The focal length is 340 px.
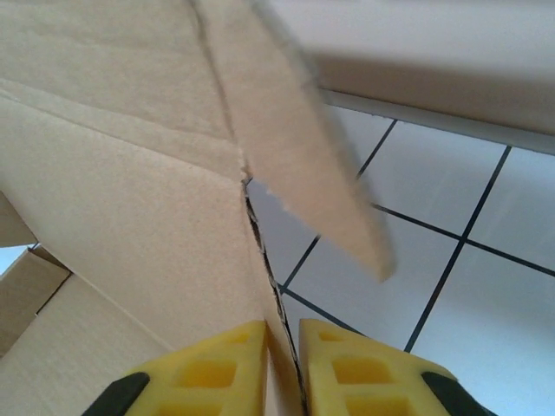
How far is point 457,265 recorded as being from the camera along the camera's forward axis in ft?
0.798

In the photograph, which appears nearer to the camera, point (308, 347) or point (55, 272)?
point (308, 347)

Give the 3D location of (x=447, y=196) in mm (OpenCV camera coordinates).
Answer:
(137, -12, 274)

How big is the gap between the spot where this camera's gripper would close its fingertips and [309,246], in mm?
197

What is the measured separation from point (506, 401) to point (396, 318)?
0.073 m

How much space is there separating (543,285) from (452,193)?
89mm

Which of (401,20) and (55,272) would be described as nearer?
(401,20)

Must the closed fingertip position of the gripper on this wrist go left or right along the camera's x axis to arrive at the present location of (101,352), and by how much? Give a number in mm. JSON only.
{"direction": "left", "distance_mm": 153}

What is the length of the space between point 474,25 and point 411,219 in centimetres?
15.8

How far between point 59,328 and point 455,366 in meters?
0.334

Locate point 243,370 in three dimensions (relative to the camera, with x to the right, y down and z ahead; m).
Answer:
(-0.006, 0.030, 0.065)

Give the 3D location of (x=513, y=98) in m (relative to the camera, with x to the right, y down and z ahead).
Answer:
(0.200, -0.096, 0.287)

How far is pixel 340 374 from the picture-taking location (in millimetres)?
69

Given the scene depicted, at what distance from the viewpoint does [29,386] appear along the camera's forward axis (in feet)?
0.971

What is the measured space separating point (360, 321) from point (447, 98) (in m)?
0.227

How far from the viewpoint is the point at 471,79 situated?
296 mm

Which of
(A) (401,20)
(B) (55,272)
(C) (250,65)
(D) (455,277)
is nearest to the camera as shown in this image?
(C) (250,65)

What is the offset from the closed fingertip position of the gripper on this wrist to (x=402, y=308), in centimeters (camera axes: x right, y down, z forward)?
(8.6, 3.3, 14.7)

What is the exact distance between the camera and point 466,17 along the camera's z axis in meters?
0.262

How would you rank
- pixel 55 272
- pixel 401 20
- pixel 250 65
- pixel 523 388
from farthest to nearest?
pixel 55 272
pixel 401 20
pixel 523 388
pixel 250 65

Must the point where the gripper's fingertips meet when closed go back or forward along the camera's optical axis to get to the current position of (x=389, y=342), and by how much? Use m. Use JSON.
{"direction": "forward", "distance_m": 0.137}

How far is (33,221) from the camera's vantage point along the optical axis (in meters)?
0.259

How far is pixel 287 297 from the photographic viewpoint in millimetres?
270

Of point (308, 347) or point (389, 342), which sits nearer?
point (308, 347)

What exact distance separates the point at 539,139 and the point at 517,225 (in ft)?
0.282

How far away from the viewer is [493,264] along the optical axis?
0.236 m

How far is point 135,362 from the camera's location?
0.275 meters
